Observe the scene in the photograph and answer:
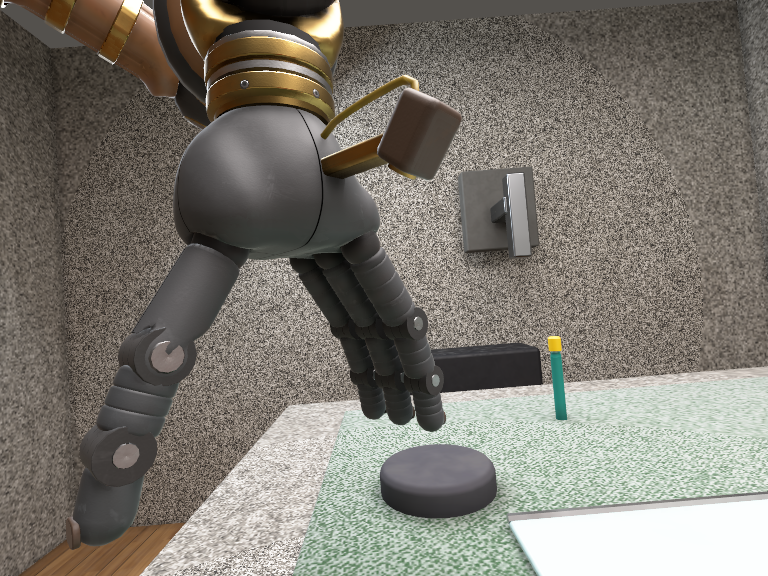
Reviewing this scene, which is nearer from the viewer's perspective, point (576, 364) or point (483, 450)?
point (483, 450)

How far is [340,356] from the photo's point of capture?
211.3 cm

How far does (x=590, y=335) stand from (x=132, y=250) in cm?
241.4

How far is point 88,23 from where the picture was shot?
394 mm

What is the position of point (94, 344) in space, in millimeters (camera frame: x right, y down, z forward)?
(-1486, 290, 2104)

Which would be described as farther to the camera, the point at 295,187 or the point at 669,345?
the point at 669,345

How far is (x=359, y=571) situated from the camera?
0.383m

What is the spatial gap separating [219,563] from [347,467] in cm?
23.3

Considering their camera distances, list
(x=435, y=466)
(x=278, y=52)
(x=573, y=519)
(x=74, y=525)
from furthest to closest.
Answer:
(x=435, y=466)
(x=573, y=519)
(x=278, y=52)
(x=74, y=525)

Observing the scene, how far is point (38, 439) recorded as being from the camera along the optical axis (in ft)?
6.208

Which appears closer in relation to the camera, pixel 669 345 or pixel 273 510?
pixel 273 510

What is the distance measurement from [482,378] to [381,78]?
63.39 inches

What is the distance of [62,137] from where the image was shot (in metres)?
2.138

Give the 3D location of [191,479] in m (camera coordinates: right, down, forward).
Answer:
(-0.980, 0.975, 2.086)

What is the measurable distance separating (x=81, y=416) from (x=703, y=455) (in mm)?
2539

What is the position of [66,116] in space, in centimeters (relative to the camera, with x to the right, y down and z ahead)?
(-165.9, -89.6, 214.2)

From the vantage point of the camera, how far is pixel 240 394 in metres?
2.102

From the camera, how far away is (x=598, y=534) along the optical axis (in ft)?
1.292

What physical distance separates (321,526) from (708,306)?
243.6cm

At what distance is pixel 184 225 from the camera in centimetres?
16.7

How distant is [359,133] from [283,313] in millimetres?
1021

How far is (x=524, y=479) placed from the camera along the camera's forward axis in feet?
1.779

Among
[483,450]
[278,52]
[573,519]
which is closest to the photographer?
[278,52]
